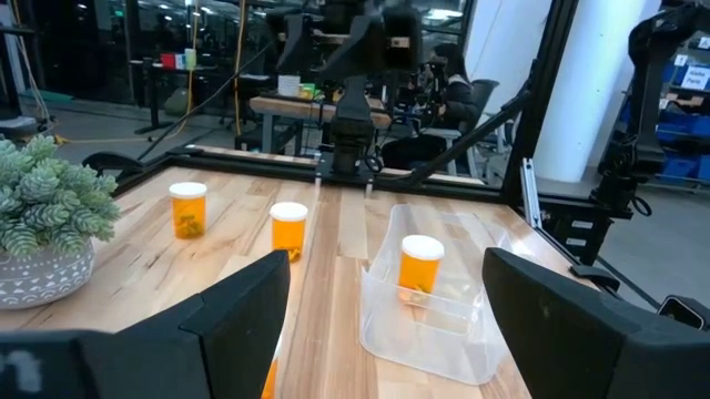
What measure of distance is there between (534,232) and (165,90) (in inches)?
161.95

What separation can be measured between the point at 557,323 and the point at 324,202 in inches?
24.32

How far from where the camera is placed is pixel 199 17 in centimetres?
357.7

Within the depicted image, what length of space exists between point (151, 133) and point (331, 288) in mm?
3760

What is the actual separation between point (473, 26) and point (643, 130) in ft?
9.963

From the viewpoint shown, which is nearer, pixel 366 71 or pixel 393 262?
pixel 366 71

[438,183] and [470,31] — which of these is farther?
[470,31]

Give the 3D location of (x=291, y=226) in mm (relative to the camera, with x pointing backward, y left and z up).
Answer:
(-449, 83, -29)

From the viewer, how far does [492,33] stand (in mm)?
3337

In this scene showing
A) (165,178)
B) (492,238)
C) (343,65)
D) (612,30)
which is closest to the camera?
(343,65)

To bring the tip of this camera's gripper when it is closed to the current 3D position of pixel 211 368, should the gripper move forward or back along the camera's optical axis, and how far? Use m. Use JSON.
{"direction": "back", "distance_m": 0.047}

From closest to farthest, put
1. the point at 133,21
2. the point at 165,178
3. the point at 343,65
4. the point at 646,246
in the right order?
the point at 343,65 < the point at 165,178 < the point at 646,246 < the point at 133,21

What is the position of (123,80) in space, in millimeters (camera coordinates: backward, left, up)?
(-3833, 2525, 1330)

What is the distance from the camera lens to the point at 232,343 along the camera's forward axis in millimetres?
70

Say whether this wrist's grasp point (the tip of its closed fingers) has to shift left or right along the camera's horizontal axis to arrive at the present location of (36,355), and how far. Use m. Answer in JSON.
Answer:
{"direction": "left", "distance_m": 0.041}

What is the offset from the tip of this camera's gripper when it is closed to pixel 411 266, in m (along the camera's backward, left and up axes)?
(-0.266, -0.045, -0.047)

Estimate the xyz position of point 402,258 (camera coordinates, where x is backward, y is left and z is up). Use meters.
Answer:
(-0.384, -0.047, -0.059)

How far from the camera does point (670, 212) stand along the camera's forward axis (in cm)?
357.1

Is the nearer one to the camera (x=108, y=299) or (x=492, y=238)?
(x=108, y=299)

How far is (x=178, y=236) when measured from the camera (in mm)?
490

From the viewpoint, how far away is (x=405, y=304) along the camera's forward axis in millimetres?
325

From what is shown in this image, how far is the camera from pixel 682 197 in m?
4.098

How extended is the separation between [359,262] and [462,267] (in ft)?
0.484

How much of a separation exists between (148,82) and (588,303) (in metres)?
4.538

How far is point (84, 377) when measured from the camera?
37 mm

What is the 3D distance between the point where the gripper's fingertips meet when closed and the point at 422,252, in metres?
0.278

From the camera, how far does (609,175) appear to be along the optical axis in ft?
2.655
